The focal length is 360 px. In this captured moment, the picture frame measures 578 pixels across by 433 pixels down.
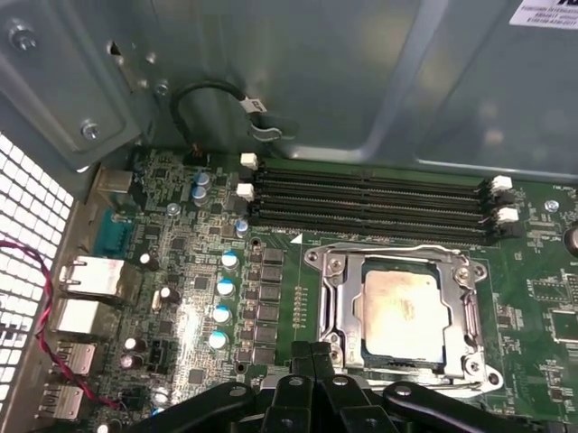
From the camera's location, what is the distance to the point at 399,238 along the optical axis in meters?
0.205

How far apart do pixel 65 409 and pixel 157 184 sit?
0.399 feet

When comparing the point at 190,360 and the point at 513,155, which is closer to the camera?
the point at 190,360

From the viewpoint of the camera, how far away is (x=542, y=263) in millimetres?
204

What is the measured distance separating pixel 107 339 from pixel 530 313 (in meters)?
0.221

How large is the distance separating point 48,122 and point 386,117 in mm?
153

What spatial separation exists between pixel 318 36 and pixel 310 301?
0.126 m

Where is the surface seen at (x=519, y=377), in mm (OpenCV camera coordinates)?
(118, 80, 179)

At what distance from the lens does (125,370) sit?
0.167 m

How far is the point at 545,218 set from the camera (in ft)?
0.706

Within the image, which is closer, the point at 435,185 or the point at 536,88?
the point at 536,88

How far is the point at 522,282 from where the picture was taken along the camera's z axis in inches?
7.83

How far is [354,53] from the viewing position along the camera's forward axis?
15.3 centimetres

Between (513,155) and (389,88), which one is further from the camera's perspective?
(513,155)

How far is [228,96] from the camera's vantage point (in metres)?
0.180

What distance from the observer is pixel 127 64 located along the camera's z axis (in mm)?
147

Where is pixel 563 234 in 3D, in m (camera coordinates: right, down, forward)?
(0.165, 0.008, 0.211)
